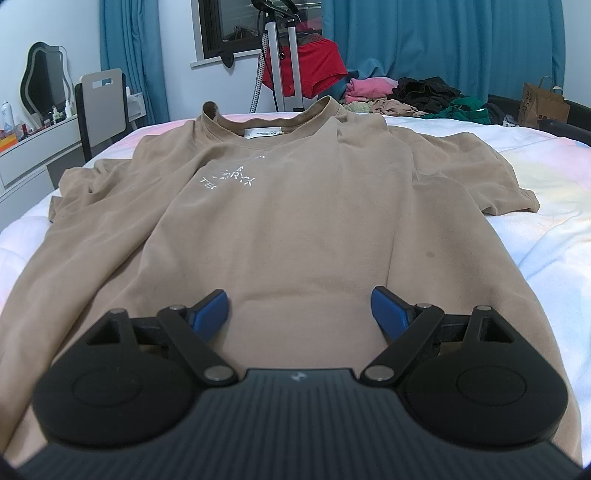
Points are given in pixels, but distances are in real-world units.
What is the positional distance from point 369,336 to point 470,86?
1.565m

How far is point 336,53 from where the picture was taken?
0.974 meters

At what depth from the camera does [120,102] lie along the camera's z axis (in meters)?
1.049

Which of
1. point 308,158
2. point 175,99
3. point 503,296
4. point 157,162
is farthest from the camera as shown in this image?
point 175,99

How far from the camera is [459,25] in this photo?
946 mm

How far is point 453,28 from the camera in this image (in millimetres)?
976

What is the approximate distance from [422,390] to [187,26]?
185.9cm

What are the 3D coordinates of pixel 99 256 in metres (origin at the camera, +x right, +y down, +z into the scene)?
(-0.144, 0.021, 0.160)

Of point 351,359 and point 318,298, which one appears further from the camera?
point 318,298

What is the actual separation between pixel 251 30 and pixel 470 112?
127.8cm

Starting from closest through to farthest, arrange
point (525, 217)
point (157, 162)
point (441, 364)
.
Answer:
1. point (441, 364)
2. point (525, 217)
3. point (157, 162)

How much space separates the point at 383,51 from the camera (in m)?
1.128

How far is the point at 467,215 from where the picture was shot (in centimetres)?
17.0

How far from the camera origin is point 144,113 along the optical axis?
1.378 meters

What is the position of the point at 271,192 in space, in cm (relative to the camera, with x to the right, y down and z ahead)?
(-2.2, -2.9, 22.2)

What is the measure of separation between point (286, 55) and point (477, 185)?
1063 millimetres

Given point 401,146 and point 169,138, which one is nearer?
point 401,146

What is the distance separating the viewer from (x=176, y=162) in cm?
29.4

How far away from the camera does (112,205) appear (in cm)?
22.9

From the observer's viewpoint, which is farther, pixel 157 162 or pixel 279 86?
pixel 279 86

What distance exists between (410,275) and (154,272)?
0.491 ft

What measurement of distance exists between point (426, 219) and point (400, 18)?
1418 millimetres

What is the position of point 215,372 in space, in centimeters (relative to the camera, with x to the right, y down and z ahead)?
(-2.0, 3.5, 5.7)
